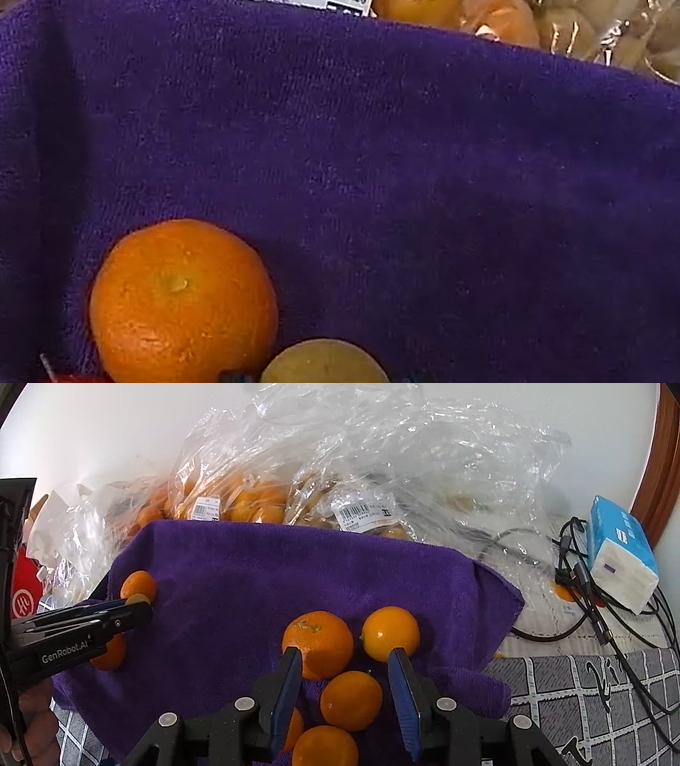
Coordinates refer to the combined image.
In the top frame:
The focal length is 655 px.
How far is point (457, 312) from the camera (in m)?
0.161
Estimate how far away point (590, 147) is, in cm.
18.6
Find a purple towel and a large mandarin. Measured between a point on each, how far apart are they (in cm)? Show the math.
Purple towel: pixel (442, 210), depth ≈ 17.8 cm
Large mandarin: pixel (183, 310), depth ≈ 12.1 cm
Difference across the image ≈ 6.3 cm
Depth difference = 17.8 - 12.1 = 5.7 cm
Distance = √(difference across the image² + depth difference²) = √(6.3² + 5.7²) = 8.5 cm
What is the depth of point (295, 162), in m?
0.177
